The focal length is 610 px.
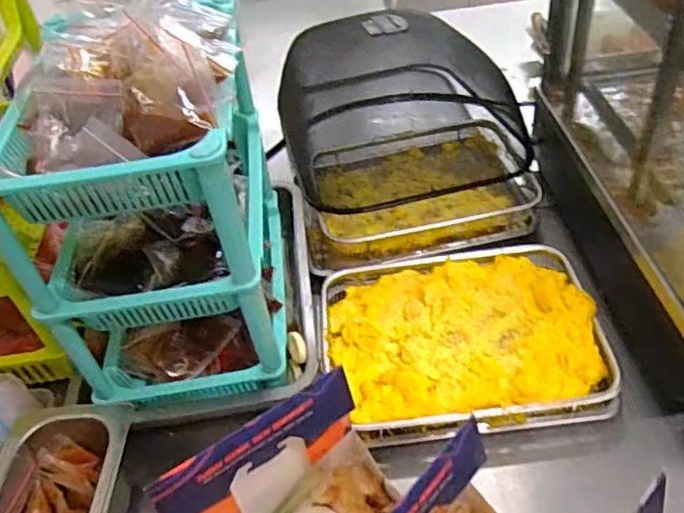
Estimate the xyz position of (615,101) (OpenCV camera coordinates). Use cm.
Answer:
(35.7, -20.2, 77.9)

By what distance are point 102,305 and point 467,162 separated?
0.594 metres

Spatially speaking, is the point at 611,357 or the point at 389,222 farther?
the point at 389,222

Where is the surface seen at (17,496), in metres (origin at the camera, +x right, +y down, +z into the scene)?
(-0.287, 0.212, 0.555)

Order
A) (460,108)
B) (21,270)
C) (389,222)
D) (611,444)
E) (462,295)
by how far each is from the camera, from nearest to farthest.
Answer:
(21,270), (611,444), (462,295), (389,222), (460,108)

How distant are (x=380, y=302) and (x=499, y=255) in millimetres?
157

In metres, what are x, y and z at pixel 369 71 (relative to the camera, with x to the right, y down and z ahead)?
(0.048, -0.325, 1.055)

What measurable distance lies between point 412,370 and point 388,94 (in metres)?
0.600

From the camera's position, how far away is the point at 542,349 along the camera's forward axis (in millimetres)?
641

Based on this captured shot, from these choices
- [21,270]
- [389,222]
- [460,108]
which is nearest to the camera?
[21,270]

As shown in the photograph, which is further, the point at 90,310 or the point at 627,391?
the point at 627,391

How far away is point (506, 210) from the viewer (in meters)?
0.808

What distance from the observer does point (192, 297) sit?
0.555 metres

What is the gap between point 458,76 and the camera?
1066mm

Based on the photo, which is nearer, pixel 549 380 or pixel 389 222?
pixel 549 380

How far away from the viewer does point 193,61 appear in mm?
469

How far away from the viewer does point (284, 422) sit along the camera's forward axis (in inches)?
19.68

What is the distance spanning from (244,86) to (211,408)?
36.0cm

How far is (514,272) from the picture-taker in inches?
28.32

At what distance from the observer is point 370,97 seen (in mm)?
1080

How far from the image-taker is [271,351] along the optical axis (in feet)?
2.013

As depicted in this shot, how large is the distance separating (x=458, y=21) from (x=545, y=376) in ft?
2.601

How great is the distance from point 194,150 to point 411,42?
70.4 centimetres
